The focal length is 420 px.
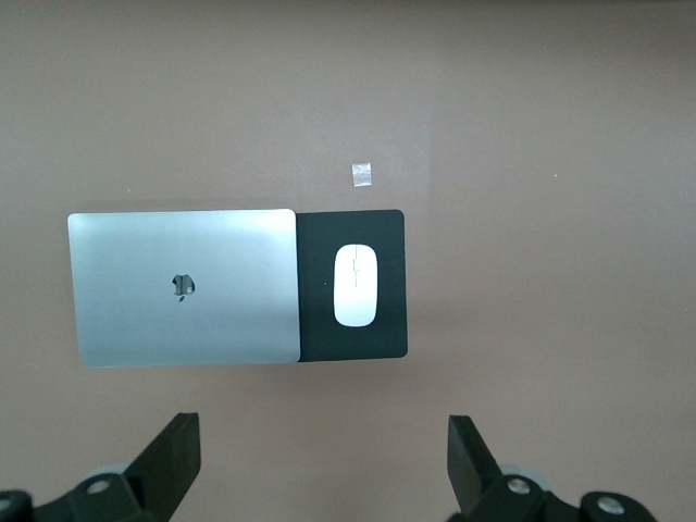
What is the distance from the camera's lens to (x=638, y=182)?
1.902 ft

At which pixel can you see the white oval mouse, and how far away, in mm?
(356, 285), 581 mm

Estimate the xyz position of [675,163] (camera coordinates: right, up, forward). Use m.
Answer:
(0.449, 0.141, 0.578)

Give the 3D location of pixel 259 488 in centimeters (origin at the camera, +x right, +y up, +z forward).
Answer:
(-13.4, -32.4, 60.9)

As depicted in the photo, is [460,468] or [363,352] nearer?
[460,468]

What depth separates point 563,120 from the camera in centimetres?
56.9

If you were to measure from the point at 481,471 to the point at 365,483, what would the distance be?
0.563 m

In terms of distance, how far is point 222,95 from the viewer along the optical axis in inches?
21.88

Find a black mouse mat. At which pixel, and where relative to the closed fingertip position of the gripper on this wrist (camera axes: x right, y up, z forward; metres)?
(386, 331), offset (0.059, -0.029, 0.425)

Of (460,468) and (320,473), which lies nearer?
(460,468)

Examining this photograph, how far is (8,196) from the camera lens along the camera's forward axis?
0.561 metres

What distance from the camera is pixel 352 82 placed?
558 millimetres

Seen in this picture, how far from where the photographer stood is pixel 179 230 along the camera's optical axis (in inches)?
21.96

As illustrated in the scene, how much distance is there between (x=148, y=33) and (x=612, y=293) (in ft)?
2.377

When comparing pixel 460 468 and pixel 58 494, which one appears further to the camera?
pixel 58 494

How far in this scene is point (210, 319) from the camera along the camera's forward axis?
1.871 feet

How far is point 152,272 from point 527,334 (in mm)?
525

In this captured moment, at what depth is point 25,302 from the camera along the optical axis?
57.5 centimetres

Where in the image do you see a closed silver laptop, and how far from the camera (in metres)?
(185, 287), 0.565 metres

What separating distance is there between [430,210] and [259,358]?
310mm
